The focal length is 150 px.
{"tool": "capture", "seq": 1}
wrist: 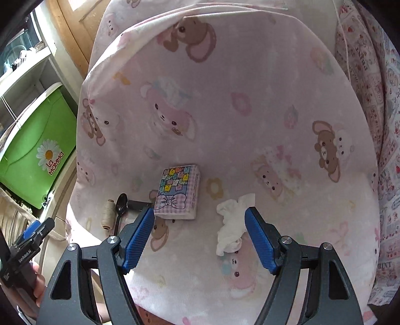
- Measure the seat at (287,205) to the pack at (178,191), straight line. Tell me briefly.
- Roughly 0.141 meters.
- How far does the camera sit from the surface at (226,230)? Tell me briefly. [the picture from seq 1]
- That's 0.157 meters.
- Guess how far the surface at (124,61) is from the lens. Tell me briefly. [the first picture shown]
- The camera is 0.112 meters from the surface at (124,61).
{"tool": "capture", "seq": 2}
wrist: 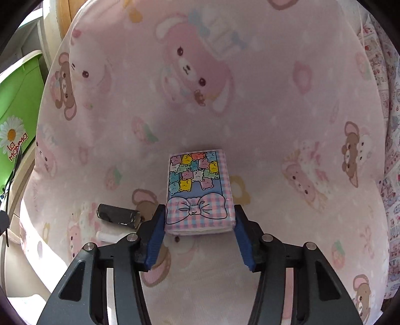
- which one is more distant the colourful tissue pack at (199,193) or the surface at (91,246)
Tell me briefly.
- The more distant is the colourful tissue pack at (199,193).
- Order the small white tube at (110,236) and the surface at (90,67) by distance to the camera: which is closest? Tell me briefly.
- The surface at (90,67) is in front.
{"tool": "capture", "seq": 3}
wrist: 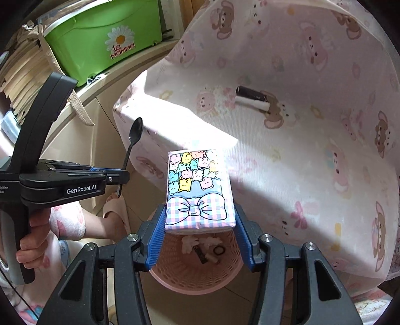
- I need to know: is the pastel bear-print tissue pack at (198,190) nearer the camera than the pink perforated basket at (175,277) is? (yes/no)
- Yes.
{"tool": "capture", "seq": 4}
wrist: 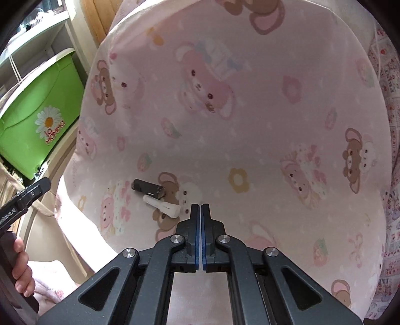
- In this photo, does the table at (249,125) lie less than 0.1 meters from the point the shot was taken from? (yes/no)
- No.
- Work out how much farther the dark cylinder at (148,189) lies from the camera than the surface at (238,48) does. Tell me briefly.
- It's 0.098 meters deeper.
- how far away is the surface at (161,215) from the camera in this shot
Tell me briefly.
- I'd say 0.179 meters.
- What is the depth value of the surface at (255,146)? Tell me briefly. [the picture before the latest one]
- 0.168 meters or so.
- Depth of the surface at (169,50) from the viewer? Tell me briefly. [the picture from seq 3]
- It's 0.466 meters away.
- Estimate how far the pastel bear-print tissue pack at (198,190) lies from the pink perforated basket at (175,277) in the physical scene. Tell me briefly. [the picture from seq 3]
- Just about 0.335 meters.
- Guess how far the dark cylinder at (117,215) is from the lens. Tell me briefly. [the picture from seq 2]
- Maybe 0.129 meters.
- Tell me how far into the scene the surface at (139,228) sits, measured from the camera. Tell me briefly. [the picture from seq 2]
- It's roughly 0.084 meters from the lens.
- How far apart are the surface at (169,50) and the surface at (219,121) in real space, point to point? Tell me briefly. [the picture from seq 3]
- 0.506 meters or so.
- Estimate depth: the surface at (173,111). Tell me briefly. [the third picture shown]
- I'd estimate 0.217 meters.
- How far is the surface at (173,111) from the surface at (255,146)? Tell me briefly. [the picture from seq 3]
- ~0.129 meters
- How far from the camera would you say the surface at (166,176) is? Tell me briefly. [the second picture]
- Depth: 0.163 meters.
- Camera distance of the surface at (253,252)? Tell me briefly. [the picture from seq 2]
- 0.067 meters from the camera.
